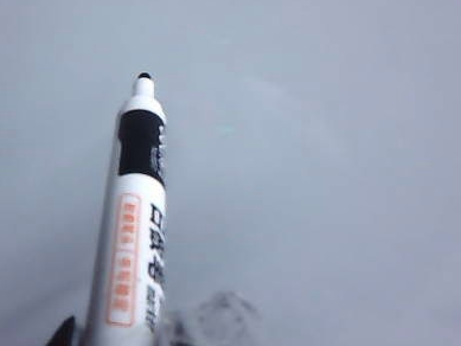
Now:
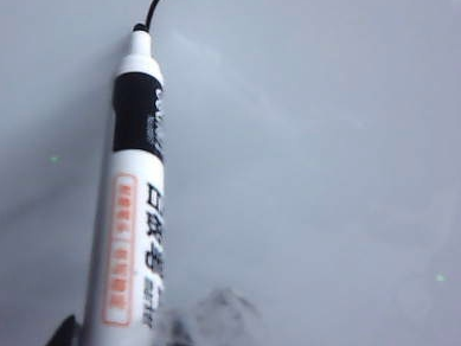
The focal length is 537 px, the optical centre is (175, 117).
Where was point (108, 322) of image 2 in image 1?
moved
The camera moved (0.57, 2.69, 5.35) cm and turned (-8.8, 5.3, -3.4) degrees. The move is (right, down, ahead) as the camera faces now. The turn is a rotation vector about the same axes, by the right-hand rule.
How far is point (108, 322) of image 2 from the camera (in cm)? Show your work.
Same point in image 1: it moved, so can't triangulate
Estimated depth ≈ 8.4 cm
